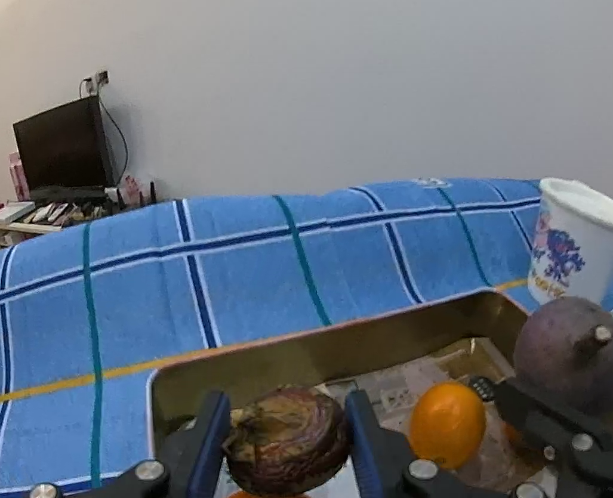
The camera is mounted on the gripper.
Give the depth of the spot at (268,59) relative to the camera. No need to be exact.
Close to 1174 mm.
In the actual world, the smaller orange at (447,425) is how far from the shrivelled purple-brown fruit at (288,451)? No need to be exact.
It's about 85 mm.
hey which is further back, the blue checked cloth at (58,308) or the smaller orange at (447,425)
That's the blue checked cloth.
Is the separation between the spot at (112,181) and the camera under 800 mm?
no
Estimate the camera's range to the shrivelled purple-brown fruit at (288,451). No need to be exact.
I'd say 87 mm.
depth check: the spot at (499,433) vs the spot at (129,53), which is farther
The spot at (129,53) is further.
